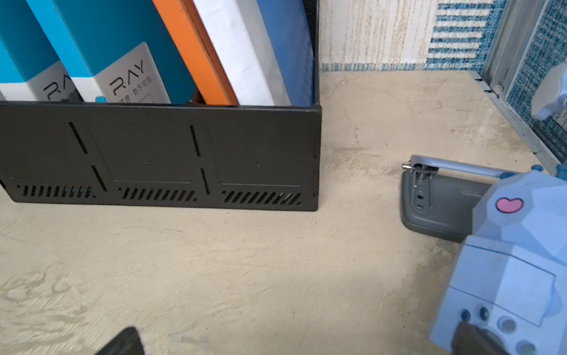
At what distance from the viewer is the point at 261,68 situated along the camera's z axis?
0.202 m

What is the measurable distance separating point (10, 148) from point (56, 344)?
0.134 m

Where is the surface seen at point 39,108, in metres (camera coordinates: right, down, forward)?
(-0.158, -0.042, 0.216)

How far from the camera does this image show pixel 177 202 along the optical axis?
265 millimetres

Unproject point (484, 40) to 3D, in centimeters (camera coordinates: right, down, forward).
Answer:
(27.4, -17.3, 41.7)

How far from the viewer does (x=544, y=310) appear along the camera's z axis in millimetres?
131

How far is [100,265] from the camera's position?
236 mm

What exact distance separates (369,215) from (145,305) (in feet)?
0.556

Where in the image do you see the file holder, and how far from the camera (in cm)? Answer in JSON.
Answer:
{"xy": [162, 155], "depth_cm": 23.3}

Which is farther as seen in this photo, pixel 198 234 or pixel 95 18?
pixel 198 234

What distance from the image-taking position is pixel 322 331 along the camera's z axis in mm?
197

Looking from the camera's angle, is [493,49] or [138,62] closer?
[138,62]

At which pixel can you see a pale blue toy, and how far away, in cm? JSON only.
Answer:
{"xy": [540, 255], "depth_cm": 14.2}

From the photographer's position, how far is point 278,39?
0.245 meters

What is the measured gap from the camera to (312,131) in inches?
8.27

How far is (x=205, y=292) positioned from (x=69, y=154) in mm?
136

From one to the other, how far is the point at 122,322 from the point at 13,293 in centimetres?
8.2

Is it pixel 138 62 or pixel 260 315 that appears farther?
pixel 138 62

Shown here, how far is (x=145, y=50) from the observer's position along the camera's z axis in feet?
0.819
